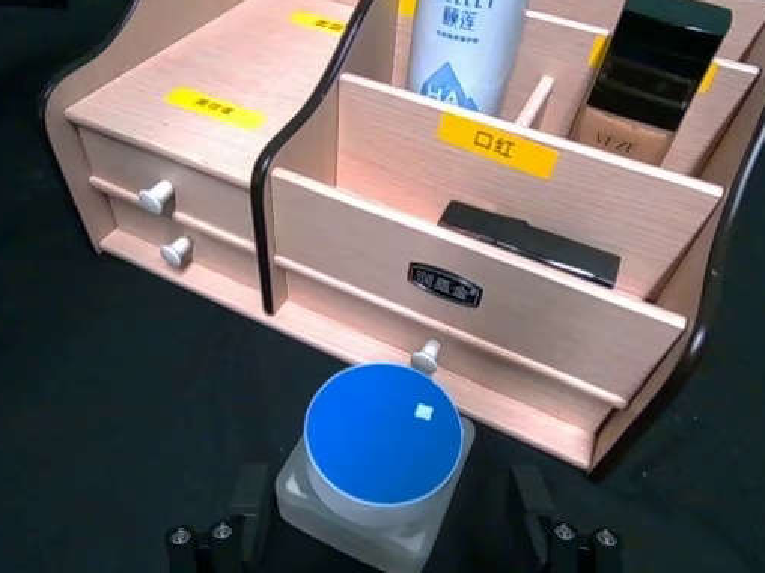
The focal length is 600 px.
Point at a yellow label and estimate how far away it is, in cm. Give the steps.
Location: (473, 137)
Opposite edges: (440, 123), (554, 167)
Span in pixels = √((554 - 440)² + (167 - 123)²) = 122 px
Physical span ≈ 4.9 cm
Depth = focal length · physical span / span in pixels = 600 · 4.9 / 122 = 24.1 cm
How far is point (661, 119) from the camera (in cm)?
23.4
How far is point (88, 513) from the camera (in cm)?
23.1
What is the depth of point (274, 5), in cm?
34.7
